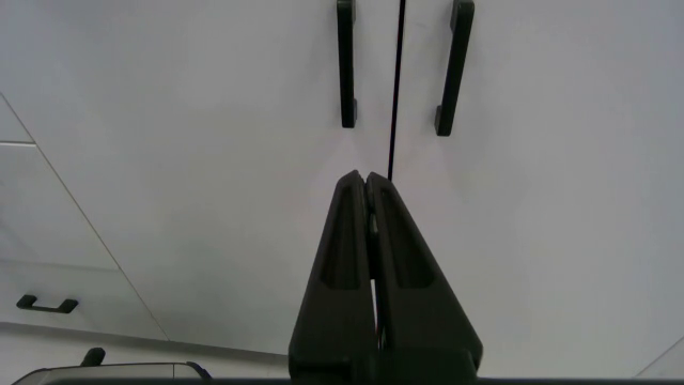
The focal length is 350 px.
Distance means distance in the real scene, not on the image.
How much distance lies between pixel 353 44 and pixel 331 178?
139 millimetres

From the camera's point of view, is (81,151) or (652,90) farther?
(81,151)

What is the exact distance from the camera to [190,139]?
1.168ft

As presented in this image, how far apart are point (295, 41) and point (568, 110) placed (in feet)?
0.792

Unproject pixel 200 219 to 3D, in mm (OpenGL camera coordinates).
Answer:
(-174, -35, -435)

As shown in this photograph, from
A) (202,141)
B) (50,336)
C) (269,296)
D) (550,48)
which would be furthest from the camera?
(50,336)

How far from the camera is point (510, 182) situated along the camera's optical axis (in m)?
0.358

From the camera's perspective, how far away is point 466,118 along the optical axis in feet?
1.038

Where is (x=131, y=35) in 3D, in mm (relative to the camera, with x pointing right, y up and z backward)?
(-174, 131, -289)

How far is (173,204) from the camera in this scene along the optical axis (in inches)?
16.63

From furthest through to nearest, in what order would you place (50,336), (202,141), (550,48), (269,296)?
(50,336) > (269,296) > (202,141) > (550,48)

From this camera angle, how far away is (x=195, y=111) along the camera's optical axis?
0.333m

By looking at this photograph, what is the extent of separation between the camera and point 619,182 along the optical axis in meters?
0.345

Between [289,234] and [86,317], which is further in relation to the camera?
[86,317]

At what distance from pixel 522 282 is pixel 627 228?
0.136 m

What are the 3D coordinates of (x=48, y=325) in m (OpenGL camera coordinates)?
(-0.593, -0.273, -0.705)

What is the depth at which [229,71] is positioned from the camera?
0.995ft

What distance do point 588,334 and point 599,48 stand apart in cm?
45.0

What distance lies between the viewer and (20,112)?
13.92 inches

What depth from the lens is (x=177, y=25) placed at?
0.281 meters

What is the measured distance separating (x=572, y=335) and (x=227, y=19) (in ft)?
2.036

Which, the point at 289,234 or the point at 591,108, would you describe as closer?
the point at 591,108

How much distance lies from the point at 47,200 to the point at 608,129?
637mm
